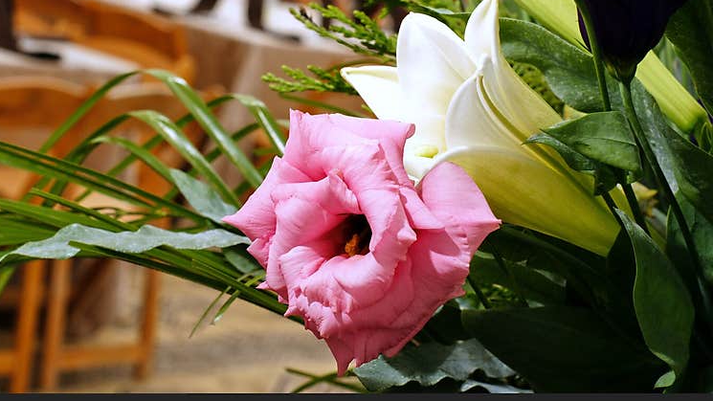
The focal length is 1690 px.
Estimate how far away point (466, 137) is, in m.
0.555
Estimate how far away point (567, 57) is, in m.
0.589
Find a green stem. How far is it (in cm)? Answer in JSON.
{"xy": [599, 79], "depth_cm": 54.7}
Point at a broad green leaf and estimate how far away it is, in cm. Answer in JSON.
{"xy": [63, 251], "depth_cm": 58.5}
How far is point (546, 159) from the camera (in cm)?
57.8
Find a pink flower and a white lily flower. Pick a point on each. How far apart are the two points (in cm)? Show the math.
Pink flower: at (361, 233), depth ~ 55.4 cm
White lily flower: at (483, 125), depth ~ 55.4 cm
Gap in the image plane ~ 5.4 cm
Depth gap = 55.4 - 55.4 = 0.0 cm
Straight-line distance = sqrt(gap in the image plane**2 + depth gap**2) = sqrt(5.4**2 + 0.0**2) = 5.4 cm
